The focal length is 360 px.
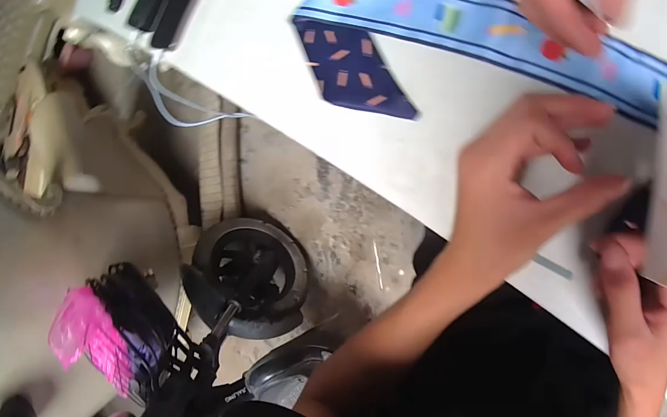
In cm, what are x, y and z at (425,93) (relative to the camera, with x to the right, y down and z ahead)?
(7.3, -10.0, 29.1)

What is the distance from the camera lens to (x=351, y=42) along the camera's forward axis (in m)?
0.317

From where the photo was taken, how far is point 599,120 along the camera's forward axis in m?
0.170

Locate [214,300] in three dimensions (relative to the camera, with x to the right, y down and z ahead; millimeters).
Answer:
(-325, 223, 901)

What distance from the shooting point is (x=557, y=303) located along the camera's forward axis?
246mm

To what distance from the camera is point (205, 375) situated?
2.591 ft

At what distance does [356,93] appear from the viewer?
31.6 centimetres

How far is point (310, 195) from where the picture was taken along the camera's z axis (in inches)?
47.80

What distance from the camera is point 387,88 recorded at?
30.1 centimetres

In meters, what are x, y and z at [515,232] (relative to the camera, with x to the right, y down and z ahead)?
(0.106, 0.012, 0.192)

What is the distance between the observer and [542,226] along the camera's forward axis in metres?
0.184

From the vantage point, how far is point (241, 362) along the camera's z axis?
4.533 ft

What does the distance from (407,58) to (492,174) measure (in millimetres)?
155
